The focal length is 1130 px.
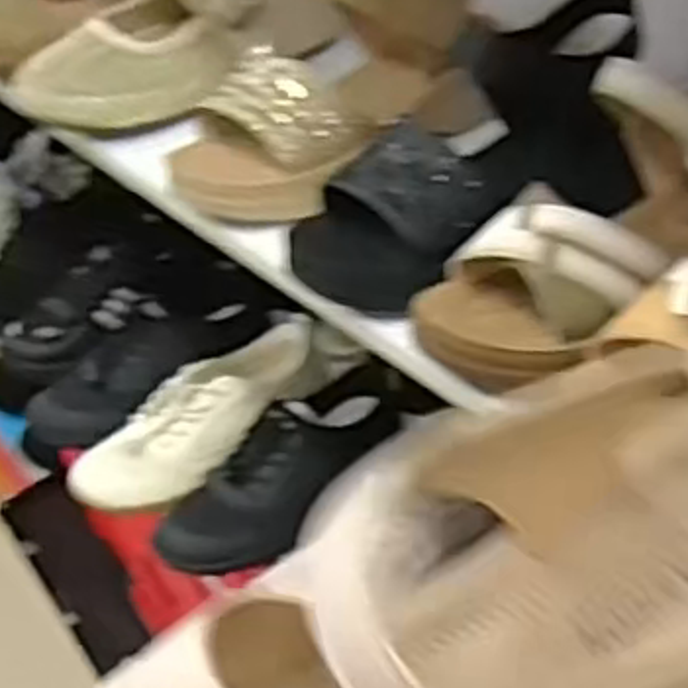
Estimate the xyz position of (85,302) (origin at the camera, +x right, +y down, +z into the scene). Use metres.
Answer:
(-0.248, -0.034, 1.196)

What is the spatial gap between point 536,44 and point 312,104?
0.468ft

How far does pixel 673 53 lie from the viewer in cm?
75.8

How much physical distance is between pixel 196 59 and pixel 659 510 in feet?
2.15

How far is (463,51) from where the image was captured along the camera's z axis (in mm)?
626

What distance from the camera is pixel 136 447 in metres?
1.02

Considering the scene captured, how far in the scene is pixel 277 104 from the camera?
71.3cm

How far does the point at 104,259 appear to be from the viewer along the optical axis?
1.19 m

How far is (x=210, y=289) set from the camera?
1174 mm

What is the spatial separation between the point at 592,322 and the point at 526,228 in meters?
0.06

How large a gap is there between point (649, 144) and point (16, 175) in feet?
3.02

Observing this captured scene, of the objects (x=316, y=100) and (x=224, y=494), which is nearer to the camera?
(x=316, y=100)

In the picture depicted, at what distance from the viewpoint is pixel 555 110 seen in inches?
25.64

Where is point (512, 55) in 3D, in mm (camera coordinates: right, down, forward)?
(98, -161, 669)

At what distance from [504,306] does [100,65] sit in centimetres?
39.8

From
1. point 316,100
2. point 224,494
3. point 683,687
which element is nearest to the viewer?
point 683,687

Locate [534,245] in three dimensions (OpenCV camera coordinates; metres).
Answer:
(0.089, -0.045, 0.533)

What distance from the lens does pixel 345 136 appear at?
735 mm

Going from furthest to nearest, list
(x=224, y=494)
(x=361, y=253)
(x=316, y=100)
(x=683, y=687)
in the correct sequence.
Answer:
(x=224, y=494) > (x=316, y=100) > (x=361, y=253) > (x=683, y=687)

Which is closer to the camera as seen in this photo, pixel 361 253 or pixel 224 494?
pixel 361 253

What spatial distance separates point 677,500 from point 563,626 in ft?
0.13

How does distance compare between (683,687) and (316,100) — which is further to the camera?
(316,100)

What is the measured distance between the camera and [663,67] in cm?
76.5
